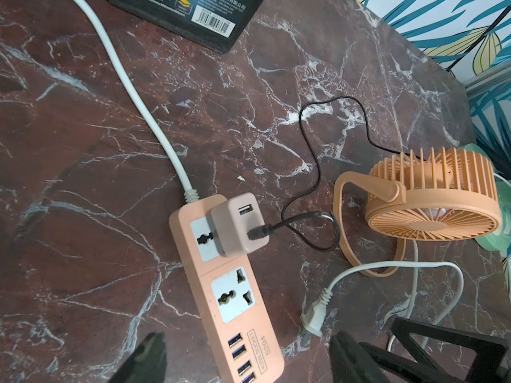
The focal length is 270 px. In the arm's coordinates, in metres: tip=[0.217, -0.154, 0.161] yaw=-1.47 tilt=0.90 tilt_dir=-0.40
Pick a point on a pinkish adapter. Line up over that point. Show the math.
Pinkish adapter: at (236, 225)
Spot straight below the gripper: (150, 305)
Offset right in the picture: about 0.039 m
Offset up in the picture: about 0.054 m
Picture right, in the arm's axes = (cos(yaw), sin(yaw)) = (cos(-1.47), sin(-1.47)) = (0.101, -0.995)
Picture up, in the arm's axes = (-sin(yaw), cos(yaw)) = (0.995, 0.101)
Move = offset right * picture right + offset up * picture up = 0.039 * (0.101, -0.995) + 0.054 * (0.995, 0.101) = (0.058, -0.033) m
New position = tip + move = (0.217, -0.154) + (0.058, -0.033) = (0.275, -0.187) m
Length of the move = sqrt(0.058^2 + (-0.033)^2) = 0.067 m
Lined up already (within 0.02 m)? 0.067 >= 0.02, so no
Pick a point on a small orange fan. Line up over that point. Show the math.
Small orange fan: at (434, 202)
Spot straight below the gripper: (150, 305)
Offset right in the picture: about 0.234 m
Offset up in the picture: about 0.086 m
Picture right, in the arm's axes = (cos(yaw), sin(yaw)) = (cos(-1.47), sin(-1.47)) = (0.101, -0.995)
Picture up, in the arm's axes = (-sin(yaw), cos(yaw)) = (0.995, 0.101)
Move = offset right * picture right + offset up * picture up = 0.234 * (0.101, -0.995) + 0.086 * (0.995, 0.101) = (0.109, -0.224) m
New position = tip + move = (0.217, -0.154) + (0.109, -0.224) = (0.326, -0.378) m
Length of the move = sqrt(0.109^2 + (-0.224)^2) = 0.249 m
Lined up already (within 0.02 m)? 0.249 >= 0.02, so no
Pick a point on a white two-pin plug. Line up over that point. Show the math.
White two-pin plug: at (314, 320)
Spot straight below the gripper: (150, 305)
Offset right in the picture: about 0.154 m
Offset up in the picture: about -0.018 m
Picture right, in the arm's axes = (cos(yaw), sin(yaw)) = (cos(-1.47), sin(-1.47)) = (0.101, -0.995)
Picture up, in the arm's axes = (-sin(yaw), cos(yaw)) = (0.995, 0.101)
Move = offset right * picture right + offset up * picture up = 0.154 * (0.101, -0.995) + (-0.018) * (0.995, 0.101) = (-0.002, -0.155) m
New position = tip + move = (0.217, -0.154) + (-0.002, -0.155) = (0.215, -0.309) m
Length of the move = sqrt((-0.002)^2 + (-0.155)^2) = 0.155 m
Lined up already (within 0.02 m)? 0.155 >= 0.02, so no
